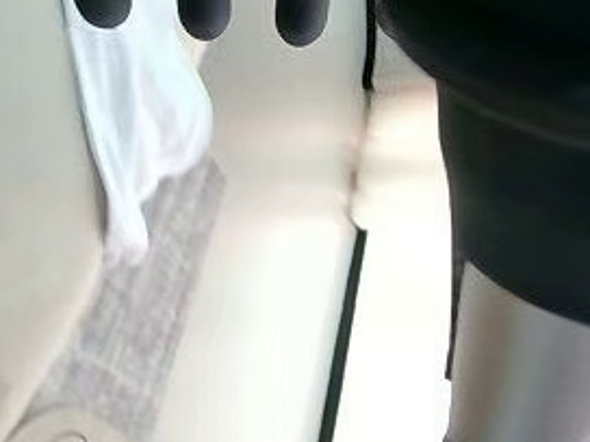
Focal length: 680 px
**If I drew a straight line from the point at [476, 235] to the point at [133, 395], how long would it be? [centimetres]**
110.7 cm.

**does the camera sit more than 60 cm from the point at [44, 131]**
No.

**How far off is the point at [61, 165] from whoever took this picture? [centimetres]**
31.0 cm.

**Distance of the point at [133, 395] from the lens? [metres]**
1.107 m.

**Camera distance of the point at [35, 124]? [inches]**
11.3 in.

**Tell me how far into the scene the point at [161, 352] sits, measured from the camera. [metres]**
1.195 m.

